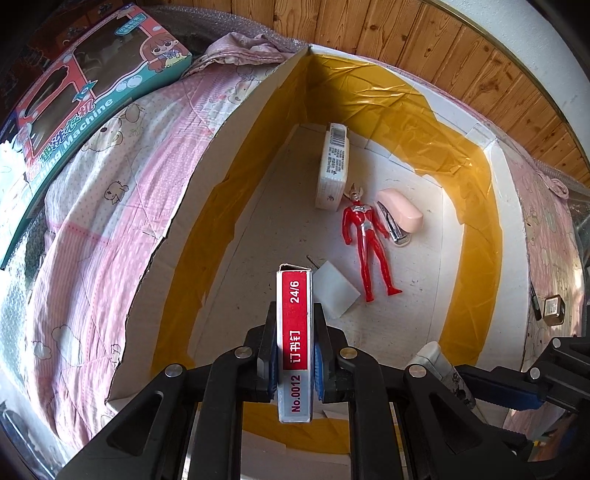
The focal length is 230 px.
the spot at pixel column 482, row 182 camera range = 0.173m
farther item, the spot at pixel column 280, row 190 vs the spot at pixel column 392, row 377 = the spot at pixel column 280, row 190
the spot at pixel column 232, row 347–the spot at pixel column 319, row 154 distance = 0.225m
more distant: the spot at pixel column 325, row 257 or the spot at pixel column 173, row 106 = the spot at pixel column 173, row 106
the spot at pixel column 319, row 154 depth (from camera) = 0.249m
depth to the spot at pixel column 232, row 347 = 0.181m
